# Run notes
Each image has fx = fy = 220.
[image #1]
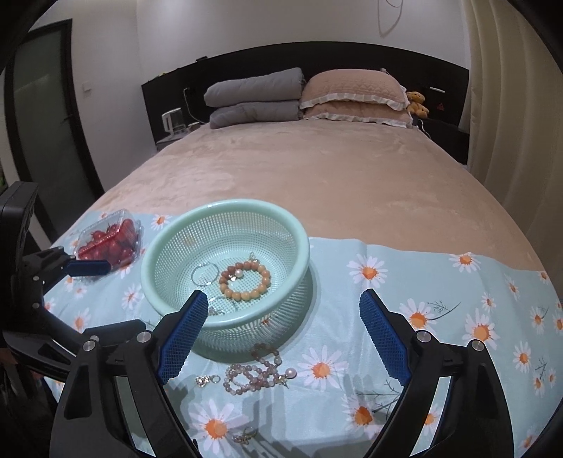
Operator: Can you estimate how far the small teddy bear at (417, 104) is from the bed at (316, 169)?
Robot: 130.0 cm
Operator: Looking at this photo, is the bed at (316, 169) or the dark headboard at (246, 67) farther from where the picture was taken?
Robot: The dark headboard
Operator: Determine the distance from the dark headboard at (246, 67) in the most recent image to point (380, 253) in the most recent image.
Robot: 176.2 cm
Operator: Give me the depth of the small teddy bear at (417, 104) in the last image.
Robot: 112.7 cm
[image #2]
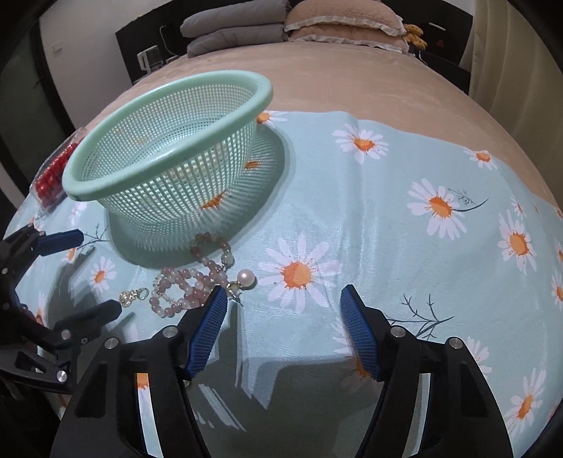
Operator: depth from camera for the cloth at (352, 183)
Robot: 16.9 cm
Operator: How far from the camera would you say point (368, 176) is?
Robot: 17.1 cm
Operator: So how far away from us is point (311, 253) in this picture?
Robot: 14.7 cm
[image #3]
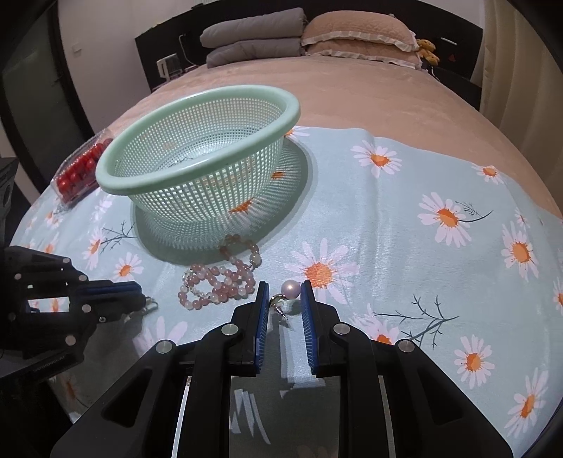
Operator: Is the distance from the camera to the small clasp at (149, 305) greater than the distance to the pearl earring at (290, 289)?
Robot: Yes
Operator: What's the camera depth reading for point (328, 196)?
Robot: 19.2 cm
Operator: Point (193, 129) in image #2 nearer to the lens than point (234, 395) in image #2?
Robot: No
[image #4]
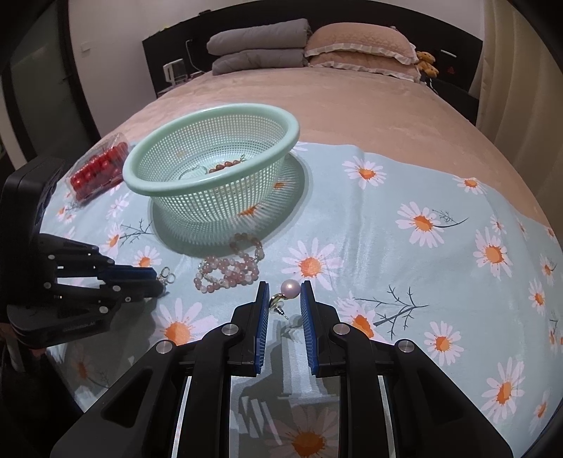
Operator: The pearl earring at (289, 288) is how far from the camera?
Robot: 12.3 cm
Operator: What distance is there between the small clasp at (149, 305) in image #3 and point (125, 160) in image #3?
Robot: 16.3 cm
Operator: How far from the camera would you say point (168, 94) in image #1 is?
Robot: 157.1 cm
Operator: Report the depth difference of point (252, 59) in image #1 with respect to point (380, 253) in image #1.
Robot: 98.1 cm
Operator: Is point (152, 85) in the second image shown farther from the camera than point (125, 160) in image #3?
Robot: Yes
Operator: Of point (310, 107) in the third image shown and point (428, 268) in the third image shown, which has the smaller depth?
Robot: Point (428, 268) in the third image shown
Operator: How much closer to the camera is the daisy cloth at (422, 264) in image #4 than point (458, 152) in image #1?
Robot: 90.1 cm
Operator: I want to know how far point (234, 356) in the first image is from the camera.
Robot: 21.9 cm
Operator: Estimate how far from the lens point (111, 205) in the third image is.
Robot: 22.4 cm
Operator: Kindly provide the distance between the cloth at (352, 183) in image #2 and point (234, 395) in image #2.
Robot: 17.5 cm
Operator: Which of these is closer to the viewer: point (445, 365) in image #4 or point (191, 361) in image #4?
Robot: Point (191, 361) in image #4
